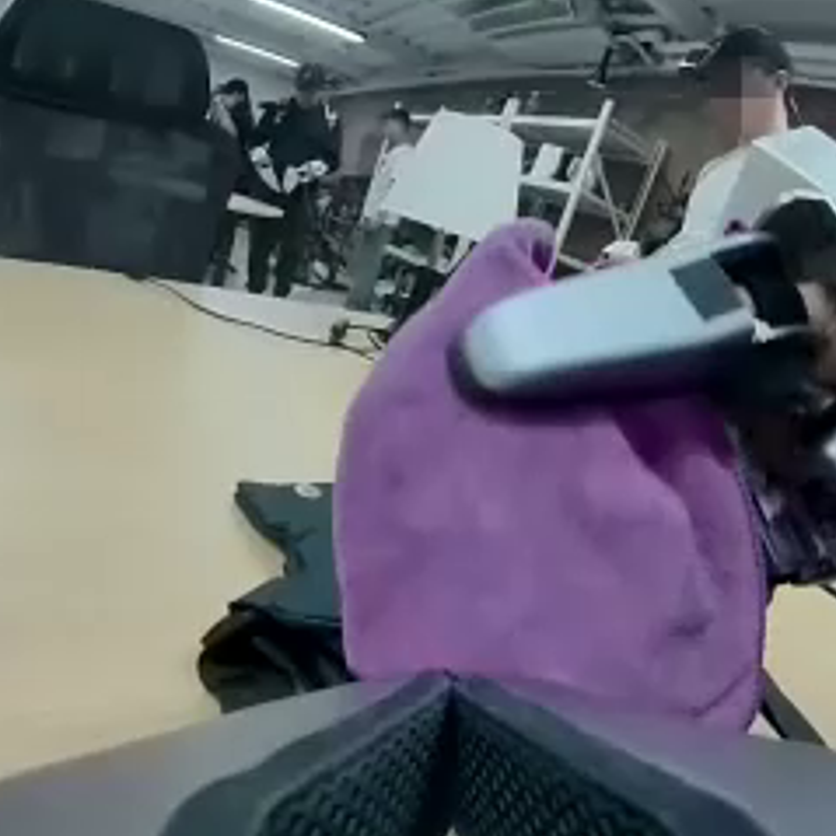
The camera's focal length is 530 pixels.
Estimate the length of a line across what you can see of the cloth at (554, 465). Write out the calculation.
Real span ≈ 10.8 cm
Endpoints: (346, 434), (747, 494)
Apparent span = √((747 - 346)² + (494 - 434)²) = 405 px
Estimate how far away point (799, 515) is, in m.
0.14
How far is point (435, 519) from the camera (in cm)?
12.6
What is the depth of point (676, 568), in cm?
11.5
